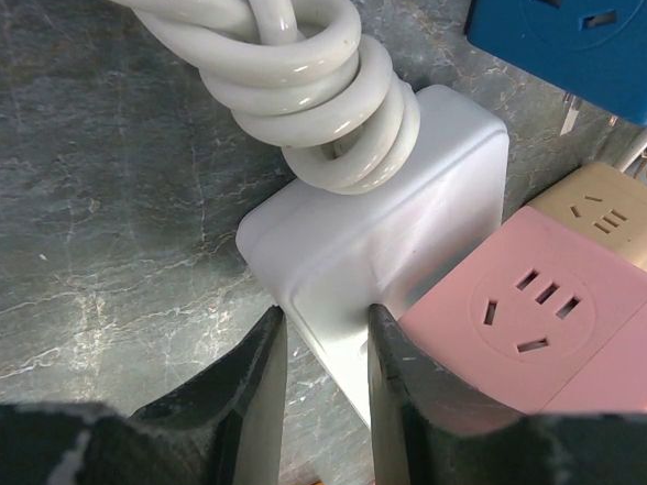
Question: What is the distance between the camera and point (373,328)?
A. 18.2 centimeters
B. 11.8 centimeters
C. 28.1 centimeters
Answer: B

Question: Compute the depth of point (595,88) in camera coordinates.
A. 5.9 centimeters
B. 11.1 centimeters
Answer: B

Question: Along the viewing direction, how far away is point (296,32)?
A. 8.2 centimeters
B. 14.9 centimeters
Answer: A

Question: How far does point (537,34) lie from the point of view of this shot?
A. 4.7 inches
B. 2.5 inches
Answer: A

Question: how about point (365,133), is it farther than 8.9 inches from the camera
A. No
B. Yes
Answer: A

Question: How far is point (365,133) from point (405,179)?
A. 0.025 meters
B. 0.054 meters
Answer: A

